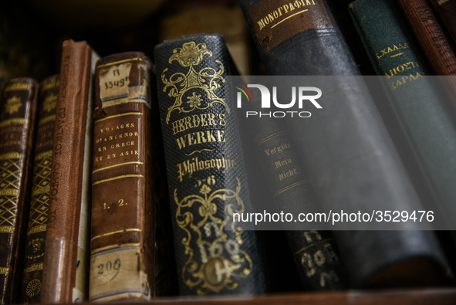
Question: depth of the paper label on book at (117, 274)
Answer in centimetres. Leave out the unit.
Answer: 37.7

Question: Tell me the distance between the camera and the old book at (69, 179). Answer in centimetres. Leave out the unit.
Answer: 40.6

Question: Please report the distance between the lens and the worn book cover at (205, 171). Answer in centimetres. Leave out the unit.
Answer: 38.4

Question: Estimate how far from the lens the spot at (2, 116) is. Answer in centimetres. Leave out the unit.
Answer: 46.7

